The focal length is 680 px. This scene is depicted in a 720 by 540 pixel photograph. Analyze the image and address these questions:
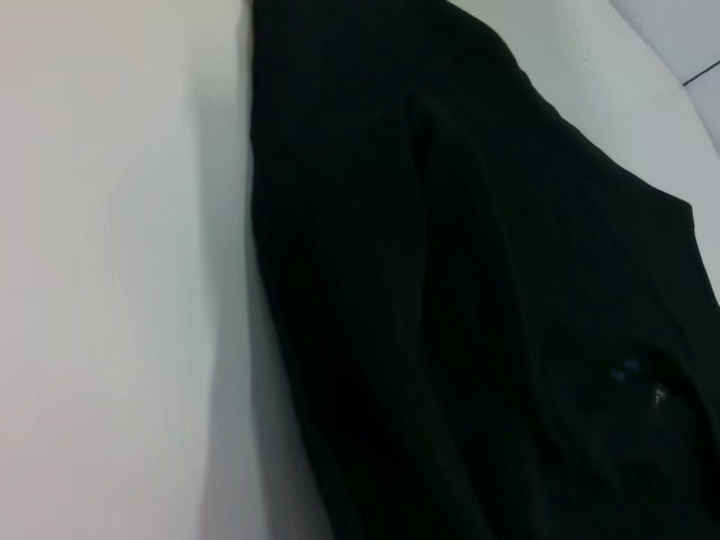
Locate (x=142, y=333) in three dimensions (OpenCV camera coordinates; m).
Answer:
(-0.058, 0.016, 0.190)

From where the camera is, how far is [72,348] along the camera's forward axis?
0.569ft

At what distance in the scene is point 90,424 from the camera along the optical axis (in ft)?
0.550

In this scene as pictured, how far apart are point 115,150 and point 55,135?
0.018 m

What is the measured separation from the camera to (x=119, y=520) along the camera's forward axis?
0.530 feet

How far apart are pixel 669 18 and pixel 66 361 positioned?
3.560 feet

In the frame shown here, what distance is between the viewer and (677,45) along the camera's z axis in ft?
3.481

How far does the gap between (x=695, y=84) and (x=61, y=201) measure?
1145mm

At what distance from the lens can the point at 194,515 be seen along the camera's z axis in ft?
0.575

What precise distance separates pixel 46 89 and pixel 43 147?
0.022 m

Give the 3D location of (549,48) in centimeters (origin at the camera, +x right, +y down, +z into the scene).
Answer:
(18.3, -21.0, 64.3)

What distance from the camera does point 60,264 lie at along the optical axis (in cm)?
18.2

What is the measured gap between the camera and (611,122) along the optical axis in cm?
68.4

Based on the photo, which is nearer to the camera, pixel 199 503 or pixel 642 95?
pixel 199 503

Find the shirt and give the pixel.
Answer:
[473, 280]

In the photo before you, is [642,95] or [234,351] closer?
[234,351]

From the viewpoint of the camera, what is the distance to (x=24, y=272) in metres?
0.174

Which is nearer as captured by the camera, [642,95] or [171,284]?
[171,284]
